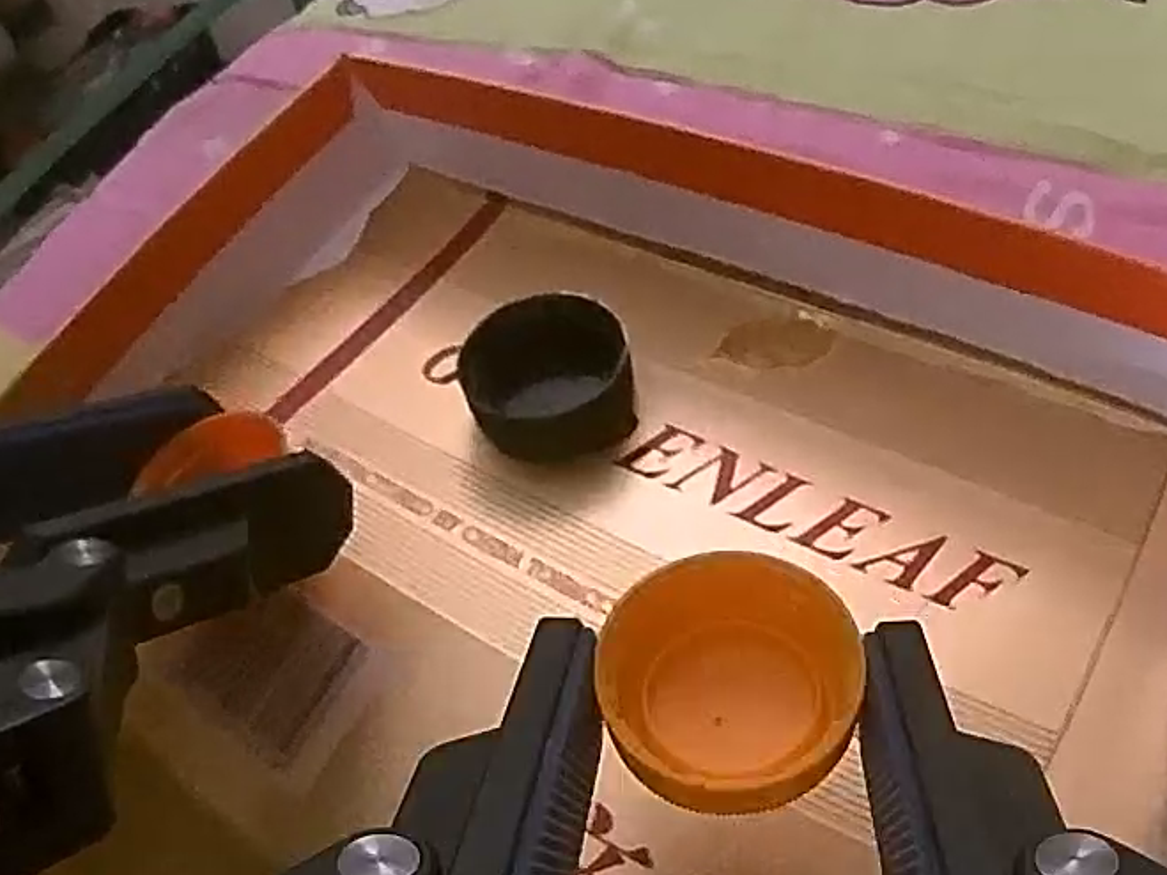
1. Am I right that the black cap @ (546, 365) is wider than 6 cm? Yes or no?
No.
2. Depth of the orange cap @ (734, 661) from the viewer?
Close to 11.6 cm.
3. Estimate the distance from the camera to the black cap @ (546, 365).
Depth: 19.3 cm.
